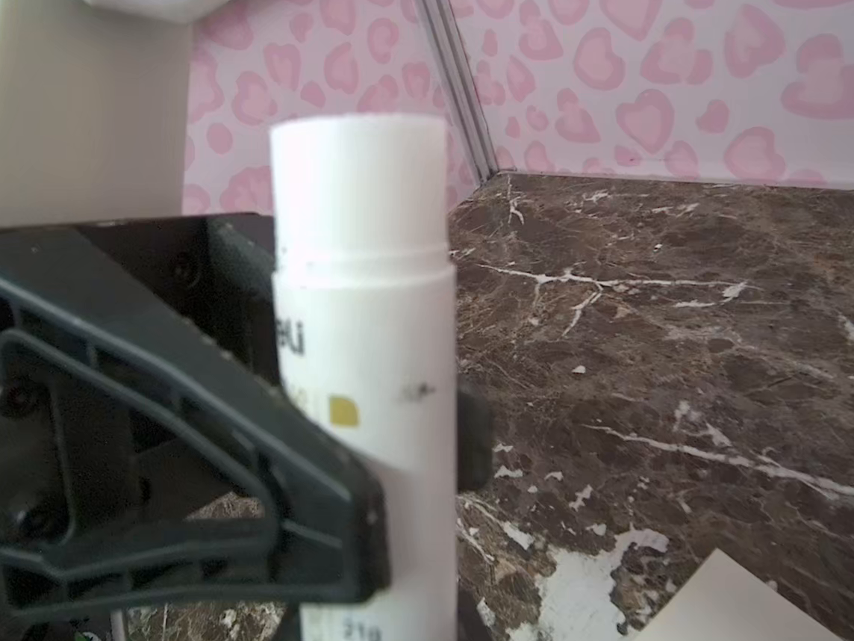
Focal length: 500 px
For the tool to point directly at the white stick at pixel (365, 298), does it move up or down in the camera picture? Up
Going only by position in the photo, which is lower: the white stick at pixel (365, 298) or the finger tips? The finger tips
